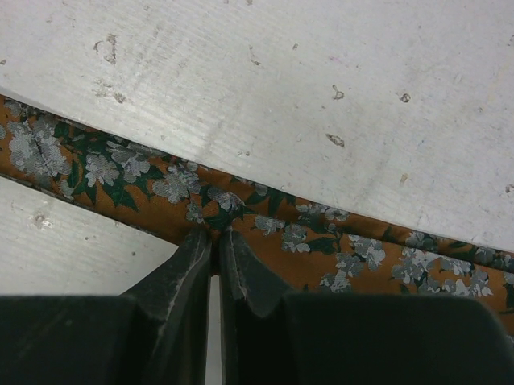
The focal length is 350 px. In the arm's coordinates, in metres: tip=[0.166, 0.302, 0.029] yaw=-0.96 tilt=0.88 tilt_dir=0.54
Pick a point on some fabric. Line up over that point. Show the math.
Fabric: at (336, 251)
Where the gripper would land: (211, 231)
Gap right in the picture ≈ 0.062 m
Gap up in the picture ≈ -0.011 m
Picture right, in the arm's axes = (cos(yaw), sin(yaw)) = (cos(-0.96), sin(-0.96)) = (0.574, -0.819)
Picture up, in the arm's axes = (-sin(yaw), cos(yaw)) = (0.819, 0.574)
Move = gap right × picture right + gap up × picture up = 0.062 × (0.574, -0.819) + (-0.011) × (0.819, 0.574) = (0.027, -0.057) m
Goal = tip + move = (0.166, 0.302) + (0.027, -0.057) = (0.193, 0.245) m
Distance to move = √(0.027² + (-0.057)²) = 0.063 m
Lined up to begin with (within 0.02 m)? 0.063 ≥ 0.02, so no
